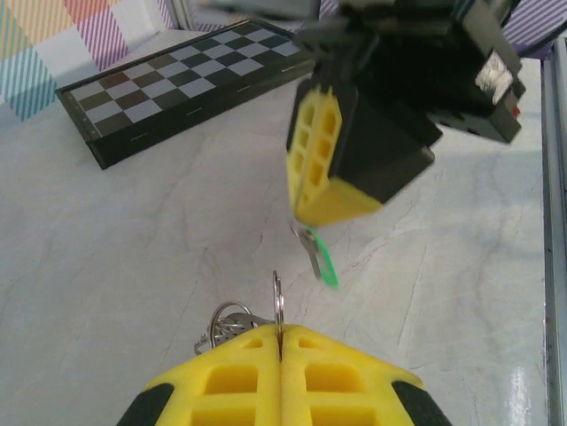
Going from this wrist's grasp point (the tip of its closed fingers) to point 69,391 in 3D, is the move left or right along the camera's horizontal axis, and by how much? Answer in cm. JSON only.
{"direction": "left", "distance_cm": 15.6}

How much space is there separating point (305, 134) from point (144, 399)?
0.468 feet

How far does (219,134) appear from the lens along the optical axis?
46.0 cm

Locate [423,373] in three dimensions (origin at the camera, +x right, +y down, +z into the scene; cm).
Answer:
(10.1, 11.0, 23.9)

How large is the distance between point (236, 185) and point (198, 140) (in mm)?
109

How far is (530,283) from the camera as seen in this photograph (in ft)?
0.899

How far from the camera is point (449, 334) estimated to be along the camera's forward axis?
25.4 centimetres

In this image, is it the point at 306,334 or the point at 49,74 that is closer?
the point at 306,334

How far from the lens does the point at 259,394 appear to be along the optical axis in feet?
0.202

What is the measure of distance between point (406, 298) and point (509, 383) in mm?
84

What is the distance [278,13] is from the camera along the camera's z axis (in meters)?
0.139

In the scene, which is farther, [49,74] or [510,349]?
[49,74]

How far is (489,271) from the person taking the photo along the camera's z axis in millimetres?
285

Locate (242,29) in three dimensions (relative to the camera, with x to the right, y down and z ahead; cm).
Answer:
(-6.3, -31.9, 59.8)

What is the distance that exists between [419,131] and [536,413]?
0.198 m

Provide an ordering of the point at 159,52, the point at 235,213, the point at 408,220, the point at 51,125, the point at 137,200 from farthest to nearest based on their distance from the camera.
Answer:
1. the point at 159,52
2. the point at 51,125
3. the point at 137,200
4. the point at 235,213
5. the point at 408,220

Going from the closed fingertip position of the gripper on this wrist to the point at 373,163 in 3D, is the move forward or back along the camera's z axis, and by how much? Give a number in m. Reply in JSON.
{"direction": "forward", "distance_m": 0.058}

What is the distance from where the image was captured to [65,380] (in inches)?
10.28

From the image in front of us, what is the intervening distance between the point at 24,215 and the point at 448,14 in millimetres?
450

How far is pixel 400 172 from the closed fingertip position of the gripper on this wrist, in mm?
102

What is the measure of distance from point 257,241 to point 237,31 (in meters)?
0.432

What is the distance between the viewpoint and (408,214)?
33.5 cm

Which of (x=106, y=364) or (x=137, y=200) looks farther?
(x=137, y=200)

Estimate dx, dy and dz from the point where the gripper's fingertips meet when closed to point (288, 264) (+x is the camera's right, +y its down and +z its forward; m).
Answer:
(0.008, 0.010, 0.218)

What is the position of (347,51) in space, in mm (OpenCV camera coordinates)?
(29, -69, 147)

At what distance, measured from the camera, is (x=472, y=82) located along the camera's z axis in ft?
0.399

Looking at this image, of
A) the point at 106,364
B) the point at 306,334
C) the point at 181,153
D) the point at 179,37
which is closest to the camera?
the point at 306,334
